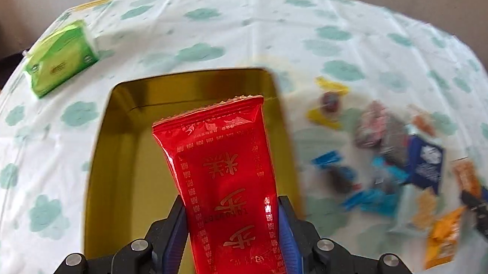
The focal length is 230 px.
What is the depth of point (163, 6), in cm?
39.6
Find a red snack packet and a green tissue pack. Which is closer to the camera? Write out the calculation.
Red snack packet: pixel (216, 151), depth ≈ 10.6 cm
Green tissue pack: pixel (65, 53), depth ≈ 27.4 cm
Depths: 10.6 < 27.4
Closer: red snack packet
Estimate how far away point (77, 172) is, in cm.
22.8
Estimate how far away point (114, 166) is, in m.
0.22
